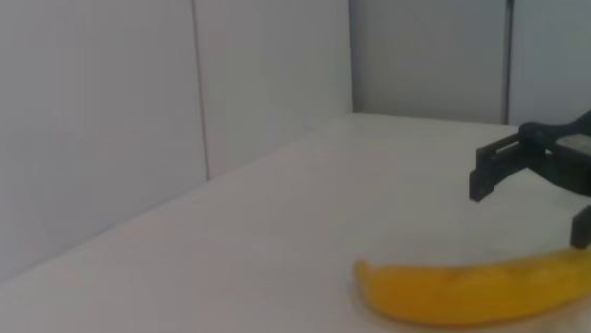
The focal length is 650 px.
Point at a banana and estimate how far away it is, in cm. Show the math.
Position in the image: (518, 288)
Opposite edges: (482, 264), (485, 323)
Span in the image = √((485 − 482)² + (323 − 264)²) = 59 px
Physical span ≈ 3.9 cm
Distance from the camera = focal length × physical span ÷ span in the image = 650 × 3.9 ÷ 59 = 43.0 cm
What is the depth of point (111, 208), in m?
0.632
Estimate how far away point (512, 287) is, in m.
0.435
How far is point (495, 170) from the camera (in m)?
0.462
